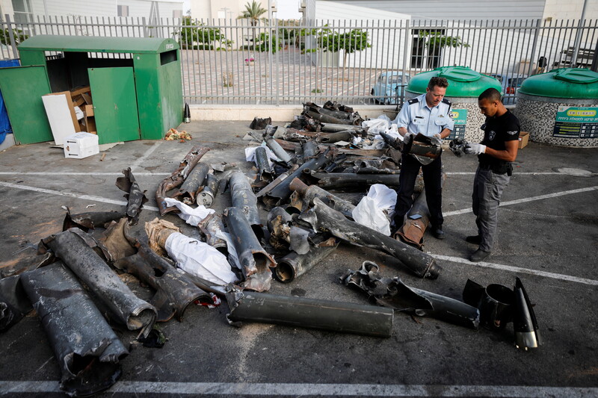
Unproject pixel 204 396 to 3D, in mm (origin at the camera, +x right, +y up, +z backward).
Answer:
(-737, -1538, -3307)

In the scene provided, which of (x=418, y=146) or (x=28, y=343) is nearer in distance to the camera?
(x=28, y=343)

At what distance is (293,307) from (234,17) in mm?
58085

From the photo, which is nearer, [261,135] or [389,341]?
[389,341]

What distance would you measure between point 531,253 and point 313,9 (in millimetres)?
26590

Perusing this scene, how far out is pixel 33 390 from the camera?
335 cm

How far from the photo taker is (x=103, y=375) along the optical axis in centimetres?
338

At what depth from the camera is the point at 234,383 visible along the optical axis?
343 centimetres

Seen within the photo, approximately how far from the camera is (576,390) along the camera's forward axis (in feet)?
11.1

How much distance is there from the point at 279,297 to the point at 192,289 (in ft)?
2.91

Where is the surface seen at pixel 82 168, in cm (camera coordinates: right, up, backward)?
(-440, 62, -862)

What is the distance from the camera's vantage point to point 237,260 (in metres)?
4.83

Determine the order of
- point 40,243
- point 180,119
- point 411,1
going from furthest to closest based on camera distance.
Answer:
1. point 411,1
2. point 180,119
3. point 40,243

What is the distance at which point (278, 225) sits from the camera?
5.14 metres

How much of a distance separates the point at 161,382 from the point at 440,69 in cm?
951

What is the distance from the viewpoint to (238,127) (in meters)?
12.3

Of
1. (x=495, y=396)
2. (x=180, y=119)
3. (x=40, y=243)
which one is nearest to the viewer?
(x=495, y=396)

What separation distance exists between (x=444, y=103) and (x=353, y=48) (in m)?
16.5

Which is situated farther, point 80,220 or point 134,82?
point 134,82

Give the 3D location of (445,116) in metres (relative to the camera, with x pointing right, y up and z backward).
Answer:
(1.99, 1.13, -5.76)

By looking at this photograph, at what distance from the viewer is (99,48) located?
32.8 ft

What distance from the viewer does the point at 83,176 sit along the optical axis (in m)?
8.14

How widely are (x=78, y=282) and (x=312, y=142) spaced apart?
19.4ft
